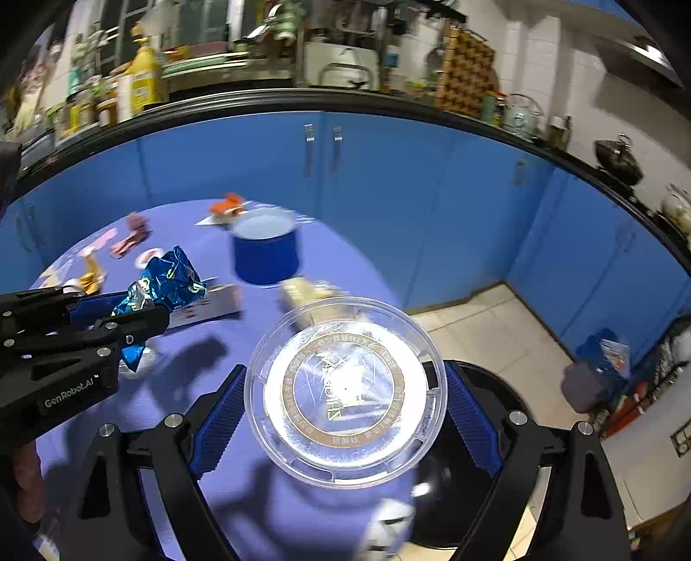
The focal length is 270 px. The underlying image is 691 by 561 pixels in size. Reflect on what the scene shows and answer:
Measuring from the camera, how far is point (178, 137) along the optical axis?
358mm

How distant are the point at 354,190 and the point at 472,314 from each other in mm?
839

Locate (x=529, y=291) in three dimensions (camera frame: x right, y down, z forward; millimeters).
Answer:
(960, -8, 1145)

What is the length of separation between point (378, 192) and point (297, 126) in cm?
26.8

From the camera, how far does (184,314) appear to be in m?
0.203

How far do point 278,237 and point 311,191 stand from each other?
1.193ft

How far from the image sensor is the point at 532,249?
107.4cm

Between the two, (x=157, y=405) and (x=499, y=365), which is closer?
(x=157, y=405)

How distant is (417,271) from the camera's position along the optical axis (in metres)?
0.914

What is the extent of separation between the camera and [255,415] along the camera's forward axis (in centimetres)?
10.6

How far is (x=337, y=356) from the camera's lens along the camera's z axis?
0.397 ft

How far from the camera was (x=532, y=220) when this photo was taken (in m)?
1.019

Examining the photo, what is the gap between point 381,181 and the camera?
0.613 metres

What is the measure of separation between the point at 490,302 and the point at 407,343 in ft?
4.191

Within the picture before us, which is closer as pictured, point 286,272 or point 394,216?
point 286,272

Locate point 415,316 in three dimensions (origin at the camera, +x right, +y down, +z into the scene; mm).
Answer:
(293, 96, 1080)

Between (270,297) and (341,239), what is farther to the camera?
(341,239)

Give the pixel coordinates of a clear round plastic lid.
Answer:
(346,390)
